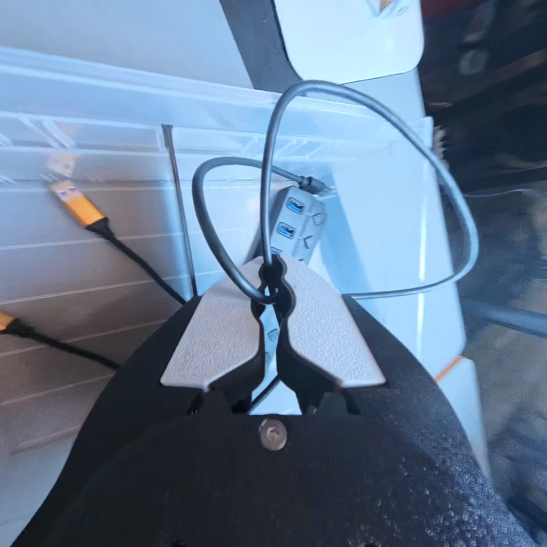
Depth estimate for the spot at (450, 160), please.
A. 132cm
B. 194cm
A. 132cm
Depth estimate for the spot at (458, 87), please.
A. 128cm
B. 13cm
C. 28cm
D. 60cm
A. 128cm
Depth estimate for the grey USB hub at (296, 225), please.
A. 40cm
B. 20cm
B. 20cm
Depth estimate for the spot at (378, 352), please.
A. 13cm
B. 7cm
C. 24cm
B. 7cm
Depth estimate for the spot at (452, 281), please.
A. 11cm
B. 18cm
B. 18cm
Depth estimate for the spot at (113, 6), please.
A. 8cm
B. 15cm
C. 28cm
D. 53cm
B. 15cm
